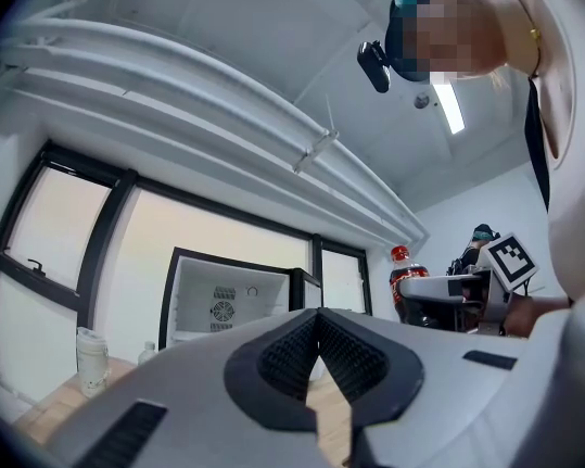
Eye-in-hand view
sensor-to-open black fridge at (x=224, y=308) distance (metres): 0.63
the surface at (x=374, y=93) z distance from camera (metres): 1.42
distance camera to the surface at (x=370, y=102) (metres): 1.53
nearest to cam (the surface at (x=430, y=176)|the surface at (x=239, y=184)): surface at (x=239, y=184)
